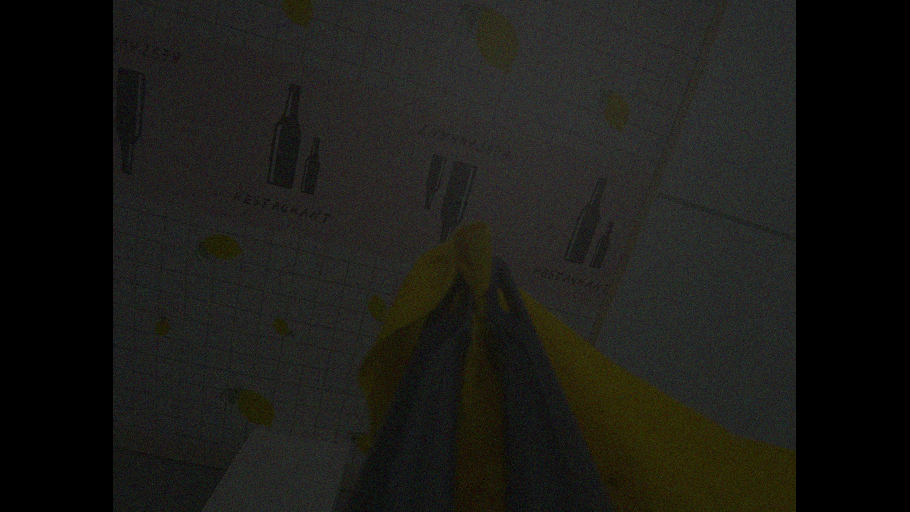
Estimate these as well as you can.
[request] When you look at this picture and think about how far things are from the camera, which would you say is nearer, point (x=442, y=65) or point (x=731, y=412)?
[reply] point (x=442, y=65)
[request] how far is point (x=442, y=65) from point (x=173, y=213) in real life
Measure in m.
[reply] around 0.554 m
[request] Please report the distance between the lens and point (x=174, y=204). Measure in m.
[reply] around 0.621 m
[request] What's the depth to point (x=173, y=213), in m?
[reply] around 0.626 m
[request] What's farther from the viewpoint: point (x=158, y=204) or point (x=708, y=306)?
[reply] point (x=708, y=306)
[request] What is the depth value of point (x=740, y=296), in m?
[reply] around 0.973 m
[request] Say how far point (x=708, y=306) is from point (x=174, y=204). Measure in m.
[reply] around 1.309 m
